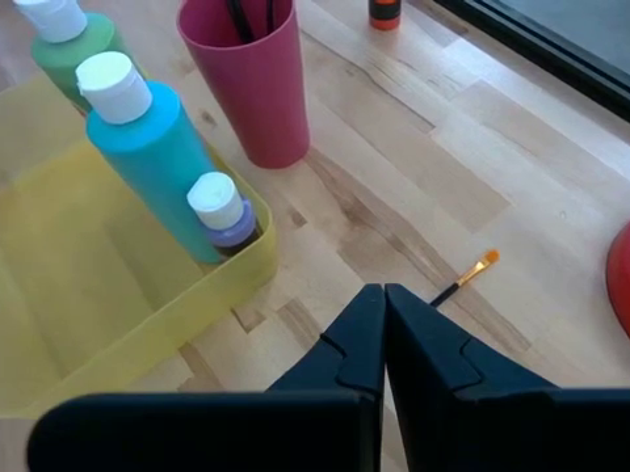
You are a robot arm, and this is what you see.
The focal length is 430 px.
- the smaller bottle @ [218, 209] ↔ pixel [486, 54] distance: 32.4 cm
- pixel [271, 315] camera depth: 30.9 cm
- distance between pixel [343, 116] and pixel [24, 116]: 27.5 cm
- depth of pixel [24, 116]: 38.5 cm
